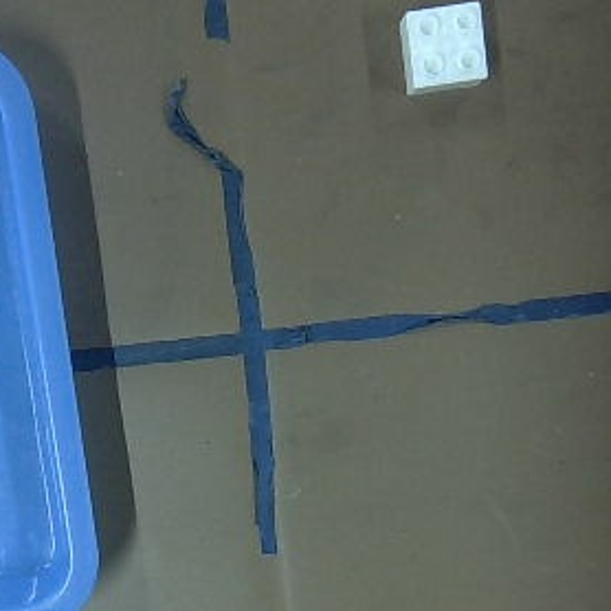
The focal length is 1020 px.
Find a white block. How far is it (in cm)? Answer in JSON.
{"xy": [442, 38], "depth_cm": 43.3}
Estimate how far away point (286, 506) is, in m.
0.487
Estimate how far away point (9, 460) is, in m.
0.485
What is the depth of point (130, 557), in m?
0.492
